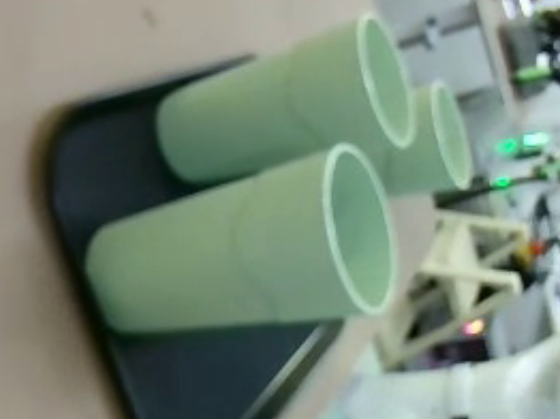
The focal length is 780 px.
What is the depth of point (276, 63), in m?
0.48
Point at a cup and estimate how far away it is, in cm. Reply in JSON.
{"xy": [287, 244], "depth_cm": 36.7}
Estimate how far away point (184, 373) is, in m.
0.51
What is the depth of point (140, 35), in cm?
53.9
